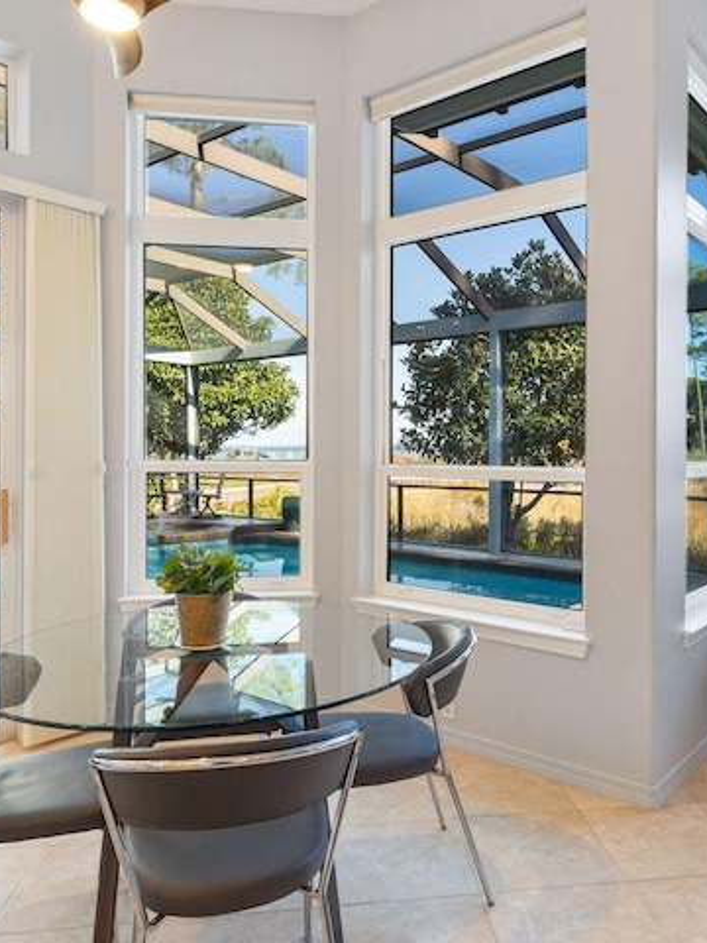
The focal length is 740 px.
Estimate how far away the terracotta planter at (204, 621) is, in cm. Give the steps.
Opposite edges: (175, 601), (233, 601)
Physical span ≈ 17.0 cm
Span in the image = 233 − 175 = 58 px
Depth = focal length × physical span / span in the image = 740 × 17.0 / 58 = 216.9 cm
